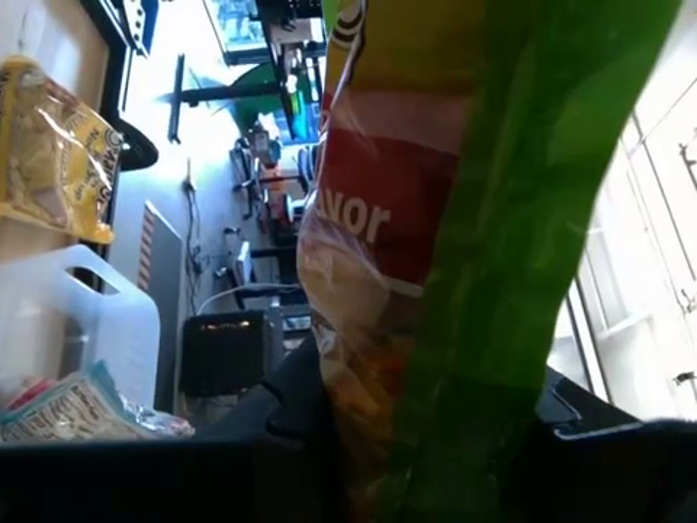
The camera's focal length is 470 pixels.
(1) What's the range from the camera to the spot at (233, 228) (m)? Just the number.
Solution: 4.138
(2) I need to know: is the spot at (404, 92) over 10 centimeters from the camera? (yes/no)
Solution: no
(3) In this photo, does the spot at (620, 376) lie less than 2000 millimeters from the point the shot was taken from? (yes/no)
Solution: no
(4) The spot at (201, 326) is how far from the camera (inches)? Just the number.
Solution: 115.9
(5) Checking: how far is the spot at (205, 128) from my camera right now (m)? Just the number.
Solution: 3.636
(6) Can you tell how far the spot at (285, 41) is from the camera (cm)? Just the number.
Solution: 236.6
